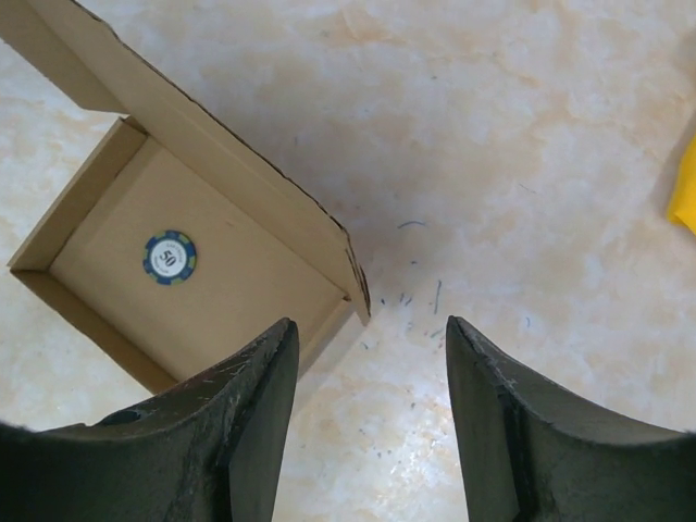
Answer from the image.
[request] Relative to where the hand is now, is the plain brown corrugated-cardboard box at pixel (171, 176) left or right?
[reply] Left.
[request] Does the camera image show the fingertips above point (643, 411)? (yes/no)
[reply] Yes.
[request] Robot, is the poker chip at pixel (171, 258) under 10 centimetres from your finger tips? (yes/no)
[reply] No.
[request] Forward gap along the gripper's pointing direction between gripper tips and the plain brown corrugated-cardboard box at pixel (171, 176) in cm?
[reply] Approx. 19.4 centimetres.
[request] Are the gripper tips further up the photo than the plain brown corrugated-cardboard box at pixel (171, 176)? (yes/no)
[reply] No.
